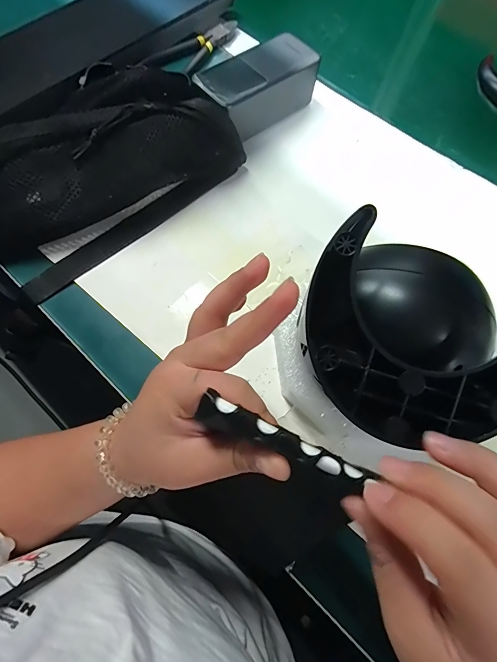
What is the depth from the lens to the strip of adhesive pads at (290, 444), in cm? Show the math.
Opposite edges: (199, 405), (363, 490)
True size parallel to the image plane ≈ 8.1 cm
Apparent size = √((363 − 199)² + (490 − 405)²) = 185 px
Focal length ≈ 360 px
Distance = focal length × true size / apparent size = 360 × 8.1 / 185 = 15.8 cm
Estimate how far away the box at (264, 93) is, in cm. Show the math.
Opposite edges: (221, 105), (315, 51)
True size parallel to the image plane ≈ 10.8 cm
Apparent size = √((315 − 221)² + (105 − 51)²) = 108 px
Distance = focal length × true size / apparent size = 360 × 10.8 / 108 = 36.0 cm
